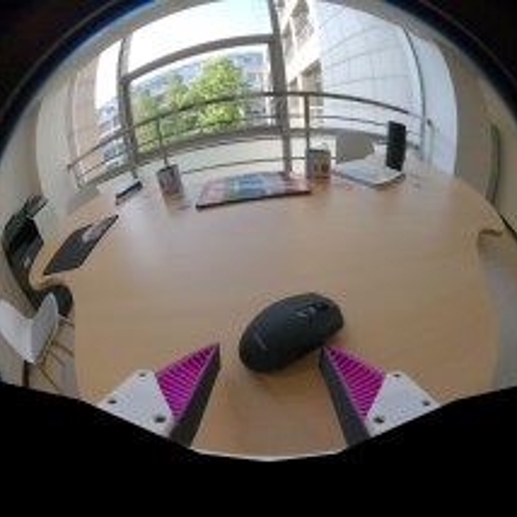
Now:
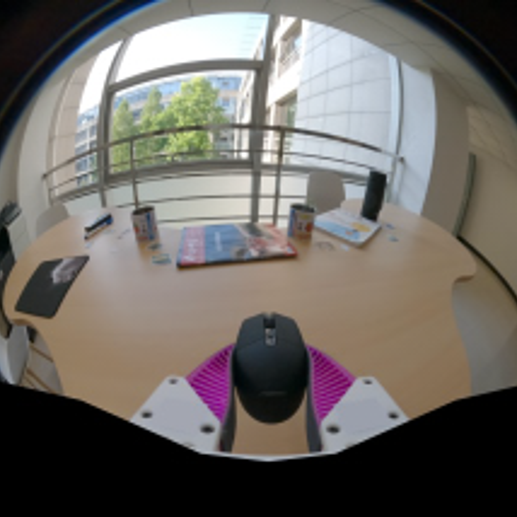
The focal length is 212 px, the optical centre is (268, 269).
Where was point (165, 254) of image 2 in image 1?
[187, 201]
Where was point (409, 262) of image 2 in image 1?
[432, 204]
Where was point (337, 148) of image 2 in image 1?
[366, 111]
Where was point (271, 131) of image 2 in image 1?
[295, 97]
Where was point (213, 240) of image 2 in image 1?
[233, 185]
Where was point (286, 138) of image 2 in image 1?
[310, 102]
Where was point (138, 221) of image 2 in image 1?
[163, 177]
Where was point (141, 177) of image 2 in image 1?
[172, 151]
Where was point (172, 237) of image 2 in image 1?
[195, 189]
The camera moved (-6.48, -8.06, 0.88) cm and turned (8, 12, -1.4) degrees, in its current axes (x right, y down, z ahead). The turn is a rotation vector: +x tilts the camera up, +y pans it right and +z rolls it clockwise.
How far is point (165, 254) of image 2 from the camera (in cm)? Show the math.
In image 1: (187, 201)
Lens distortion: too large to triangulate
Depth ~ 47.0 cm
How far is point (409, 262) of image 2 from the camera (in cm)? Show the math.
In image 1: (432, 204)
Lens distortion: too large to triangulate
Depth ~ 54.1 cm
